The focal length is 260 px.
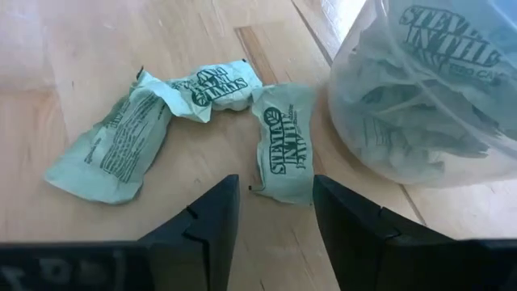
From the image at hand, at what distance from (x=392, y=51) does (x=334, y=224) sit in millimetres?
56

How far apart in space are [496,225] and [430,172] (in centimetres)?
6.7

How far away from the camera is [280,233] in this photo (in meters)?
0.11

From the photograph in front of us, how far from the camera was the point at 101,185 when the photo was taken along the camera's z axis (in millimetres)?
96

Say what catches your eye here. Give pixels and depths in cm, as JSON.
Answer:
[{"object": "sachet", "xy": [287, 141], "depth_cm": 11.5}]

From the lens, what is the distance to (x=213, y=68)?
0.405 feet

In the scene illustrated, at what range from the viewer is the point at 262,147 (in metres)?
0.11

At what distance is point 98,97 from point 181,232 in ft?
0.27

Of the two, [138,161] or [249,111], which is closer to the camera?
[138,161]

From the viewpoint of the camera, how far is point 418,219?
0.12 meters

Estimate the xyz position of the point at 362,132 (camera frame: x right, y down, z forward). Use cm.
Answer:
(4.4, -0.5, 11.0)

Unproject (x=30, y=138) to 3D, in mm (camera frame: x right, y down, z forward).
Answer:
(-88, -2, 101)

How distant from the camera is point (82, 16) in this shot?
4.96 inches

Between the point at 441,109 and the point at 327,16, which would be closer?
the point at 441,109

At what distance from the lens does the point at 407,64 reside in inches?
2.90

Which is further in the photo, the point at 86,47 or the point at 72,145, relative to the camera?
the point at 86,47

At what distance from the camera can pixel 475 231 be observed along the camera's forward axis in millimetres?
126

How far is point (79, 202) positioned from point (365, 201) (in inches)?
3.93
